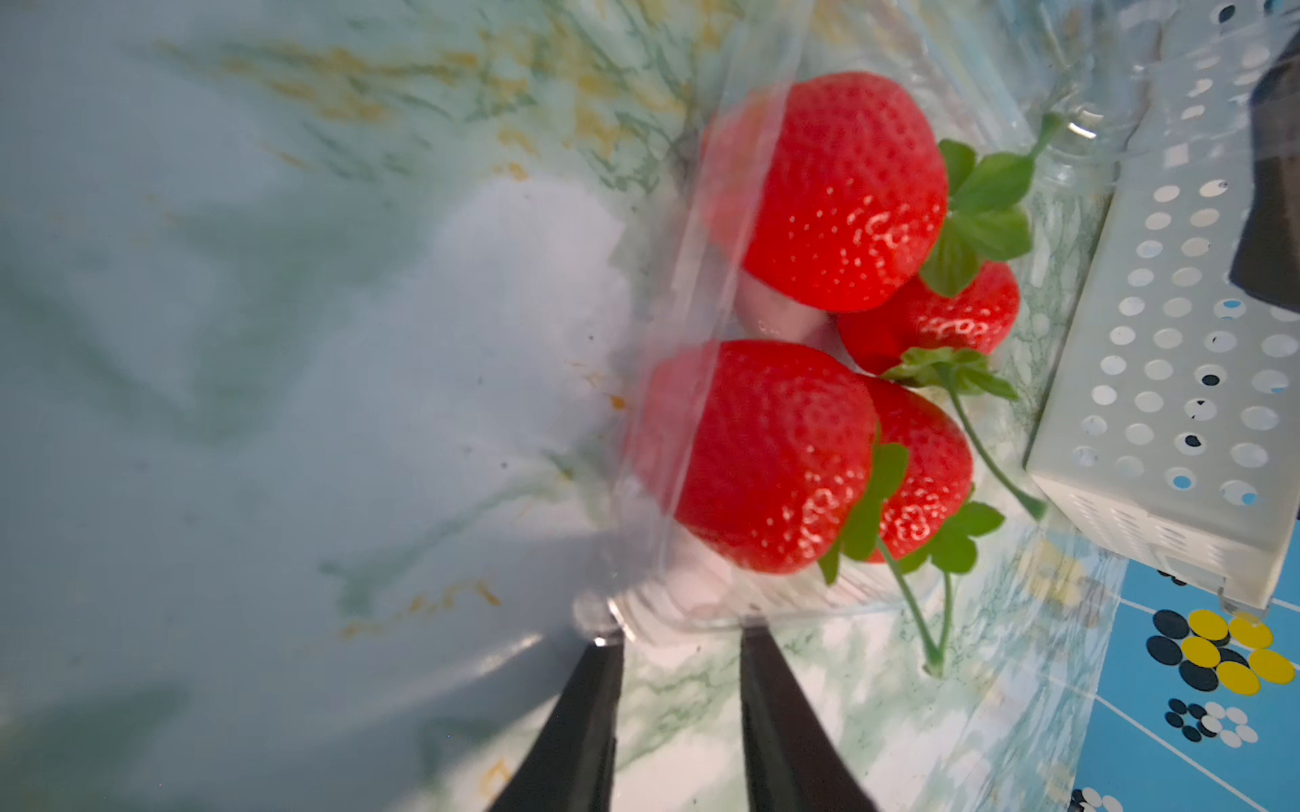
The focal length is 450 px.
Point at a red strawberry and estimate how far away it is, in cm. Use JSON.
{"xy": [918, 319], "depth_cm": 10.8}
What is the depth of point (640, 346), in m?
0.090
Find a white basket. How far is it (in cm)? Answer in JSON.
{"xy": [1166, 444], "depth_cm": 19.1}
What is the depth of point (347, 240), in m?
0.061
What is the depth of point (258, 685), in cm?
6.3
